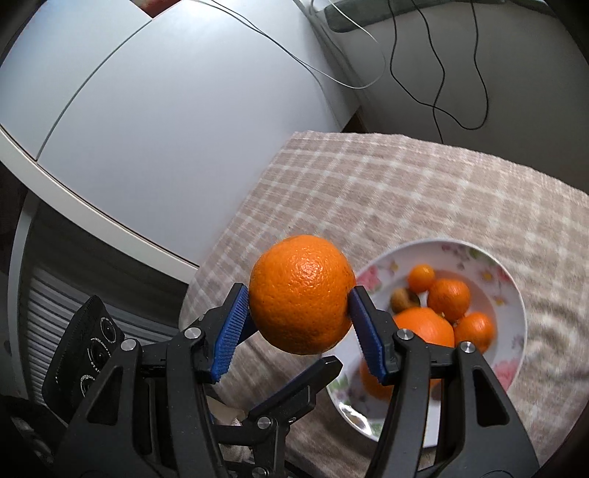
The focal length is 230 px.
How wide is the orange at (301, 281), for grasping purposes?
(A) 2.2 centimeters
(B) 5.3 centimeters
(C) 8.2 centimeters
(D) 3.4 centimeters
B
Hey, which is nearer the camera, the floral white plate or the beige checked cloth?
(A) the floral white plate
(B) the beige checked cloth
A
